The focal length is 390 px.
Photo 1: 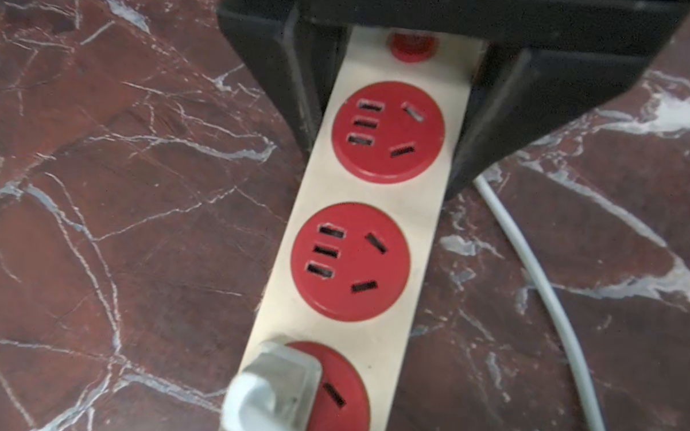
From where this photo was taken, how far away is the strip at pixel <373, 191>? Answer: 13.4cm.
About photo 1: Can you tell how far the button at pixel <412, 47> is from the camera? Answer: 15.5cm.
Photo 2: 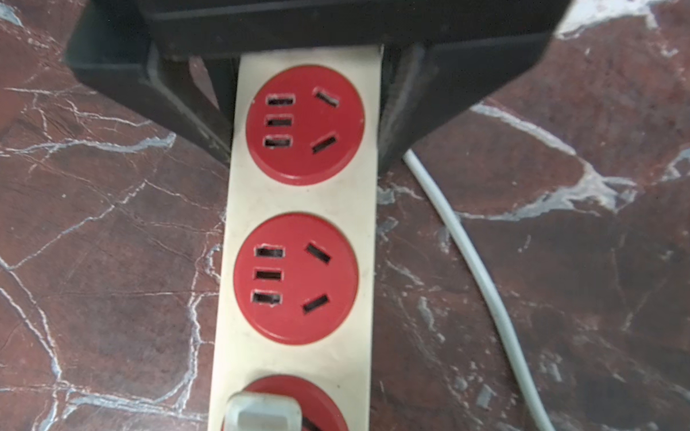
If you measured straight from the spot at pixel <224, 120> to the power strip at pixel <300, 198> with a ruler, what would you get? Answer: 3.5cm.
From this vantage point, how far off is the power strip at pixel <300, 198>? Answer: 12.0cm.
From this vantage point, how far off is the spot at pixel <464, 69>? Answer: 8.2cm.
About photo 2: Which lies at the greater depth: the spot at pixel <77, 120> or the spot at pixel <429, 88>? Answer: The spot at pixel <77, 120>.
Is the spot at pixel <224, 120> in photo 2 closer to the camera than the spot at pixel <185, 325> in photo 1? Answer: Yes.
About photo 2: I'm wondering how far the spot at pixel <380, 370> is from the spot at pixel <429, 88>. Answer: 9.1cm.
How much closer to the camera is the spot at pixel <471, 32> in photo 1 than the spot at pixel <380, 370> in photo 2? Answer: 5.0cm.
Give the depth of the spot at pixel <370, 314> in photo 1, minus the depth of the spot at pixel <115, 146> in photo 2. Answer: -3.6cm.
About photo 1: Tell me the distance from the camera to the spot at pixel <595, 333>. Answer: 15.5cm.
